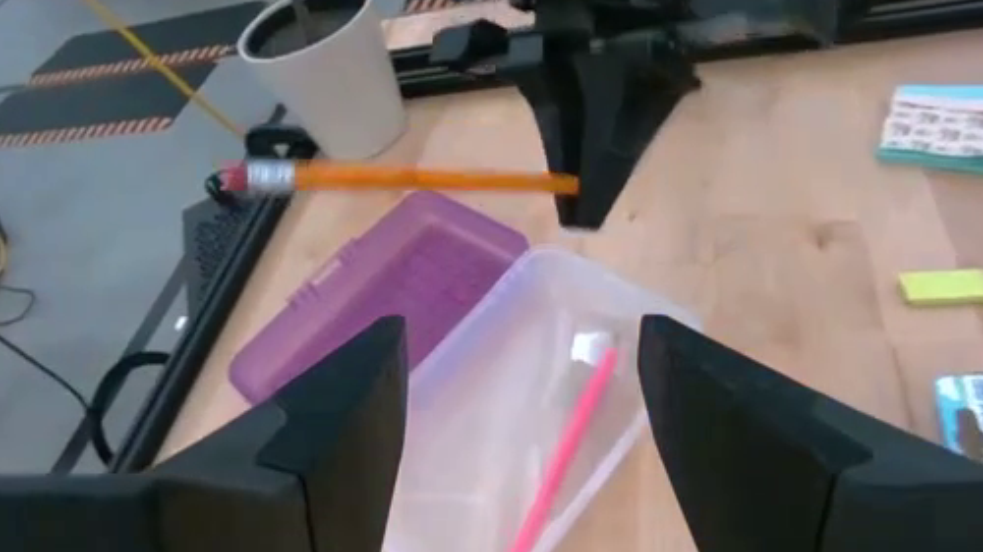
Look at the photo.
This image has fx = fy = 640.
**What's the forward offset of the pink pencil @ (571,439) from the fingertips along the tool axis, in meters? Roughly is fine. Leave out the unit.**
0.22

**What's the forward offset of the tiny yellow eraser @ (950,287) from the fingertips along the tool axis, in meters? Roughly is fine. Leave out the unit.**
0.25

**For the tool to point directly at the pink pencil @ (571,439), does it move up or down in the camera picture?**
down

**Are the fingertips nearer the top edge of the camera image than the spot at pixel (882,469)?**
yes

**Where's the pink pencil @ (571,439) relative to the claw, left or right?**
right

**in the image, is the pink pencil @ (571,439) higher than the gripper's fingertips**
no

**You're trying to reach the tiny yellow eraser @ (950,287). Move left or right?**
right

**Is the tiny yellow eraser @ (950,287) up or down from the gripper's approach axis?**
down

